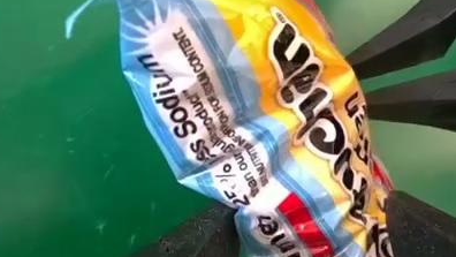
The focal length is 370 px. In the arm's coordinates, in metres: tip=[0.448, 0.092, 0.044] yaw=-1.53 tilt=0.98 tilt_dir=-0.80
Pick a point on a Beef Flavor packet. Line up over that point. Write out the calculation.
Beef Flavor packet: at (290, 161)
Going straight down, the gripper lands at: (316, 206)
Offset right in the image ≈ -0.013 m
Offset up in the image ≈ 0.012 m
Image right, in the arm's axes = (cos(yaw), sin(yaw)) = (cos(-1.53), sin(-1.53)) = (0.041, -0.999)
Image up, in the arm's axes = (-sin(yaw), cos(yaw)) = (0.999, 0.041)
Move = offset right × image right + offset up × image up = -0.013 × (0.041, -0.999) + 0.012 × (0.999, 0.041) = (0.011, 0.013) m
New position = tip + move = (0.448, 0.092) + (0.011, 0.013) = (0.459, 0.105) m
Length of the move = √(0.011² + 0.013²) = 0.017 m
Already lined up (within 0.02 m)? 0.017 < 0.02, so yes
